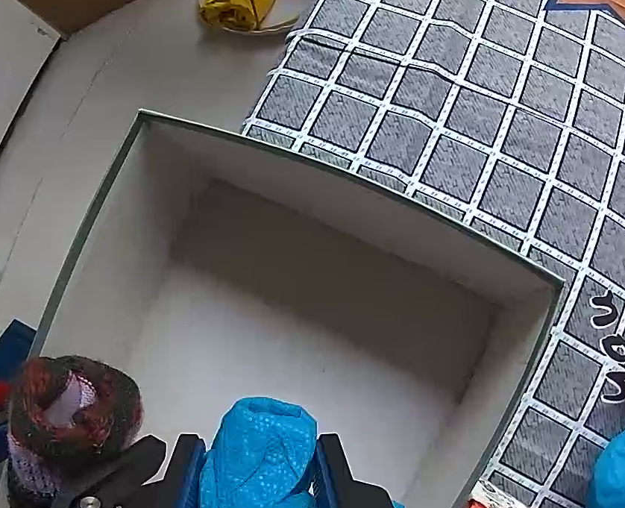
**Question:** Need depth of the grey checked bedspread at (553, 133) from the camera. I need it in cm.
**Answer:** Roughly 26.8 centimeters.

**Question:** What distance is pixel (279, 176) from the camera at in cm?
**Answer:** It's roughly 22.5 centimeters from the lens.

**Question:** How far does the camera sit from pixel (403, 153) in cm?
**Answer:** Looks like 28.3 centimeters.

**Question:** Can you tell me whether pixel (579, 292) or pixel (506, 358) is closer to the camera?
**Answer:** Pixel (506, 358) is closer to the camera.

